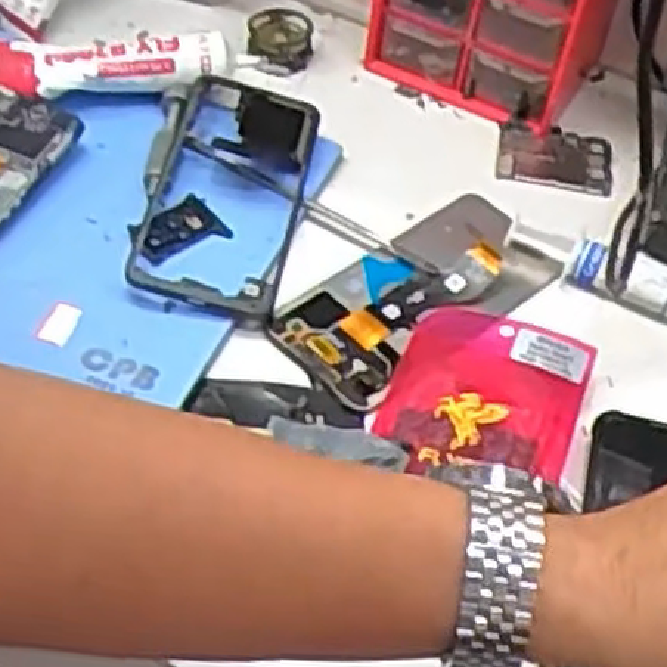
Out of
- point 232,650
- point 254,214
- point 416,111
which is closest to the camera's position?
point 232,650

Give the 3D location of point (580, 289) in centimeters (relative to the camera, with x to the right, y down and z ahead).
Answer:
(12.5, -2.2, 57.7)

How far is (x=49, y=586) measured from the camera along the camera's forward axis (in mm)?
339

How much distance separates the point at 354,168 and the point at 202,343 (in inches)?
6.30

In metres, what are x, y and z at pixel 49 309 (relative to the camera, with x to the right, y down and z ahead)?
(-0.136, -0.012, 0.544)

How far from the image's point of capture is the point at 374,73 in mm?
692

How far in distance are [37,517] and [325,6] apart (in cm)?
49.5

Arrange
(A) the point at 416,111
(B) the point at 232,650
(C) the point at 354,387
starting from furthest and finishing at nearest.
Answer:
(A) the point at 416,111 → (C) the point at 354,387 → (B) the point at 232,650

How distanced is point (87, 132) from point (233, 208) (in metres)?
0.096

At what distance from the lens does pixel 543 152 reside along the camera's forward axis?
646 millimetres

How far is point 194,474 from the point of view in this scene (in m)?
0.337

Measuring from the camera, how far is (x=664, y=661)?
32.1 centimetres

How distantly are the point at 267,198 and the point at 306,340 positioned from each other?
0.100 m

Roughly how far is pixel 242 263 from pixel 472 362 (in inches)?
4.92

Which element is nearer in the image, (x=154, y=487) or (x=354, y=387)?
(x=154, y=487)

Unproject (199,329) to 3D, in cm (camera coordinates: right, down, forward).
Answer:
(-6.4, -0.2, 54.1)

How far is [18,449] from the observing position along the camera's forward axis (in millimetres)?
332

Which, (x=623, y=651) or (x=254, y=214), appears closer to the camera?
(x=623, y=651)

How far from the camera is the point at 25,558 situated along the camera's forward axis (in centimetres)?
33.6

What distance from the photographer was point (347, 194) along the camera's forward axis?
0.631 m

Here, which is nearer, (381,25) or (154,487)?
(154,487)

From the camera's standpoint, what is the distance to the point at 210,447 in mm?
345

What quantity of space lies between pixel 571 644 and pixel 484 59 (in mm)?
402
